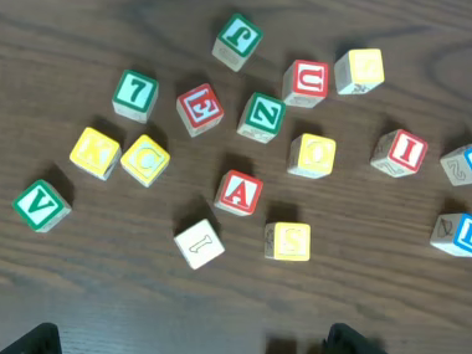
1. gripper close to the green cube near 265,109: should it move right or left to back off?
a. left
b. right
a
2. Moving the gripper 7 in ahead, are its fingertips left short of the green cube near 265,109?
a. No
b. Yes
b
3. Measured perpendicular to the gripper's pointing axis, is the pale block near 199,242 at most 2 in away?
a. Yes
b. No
b
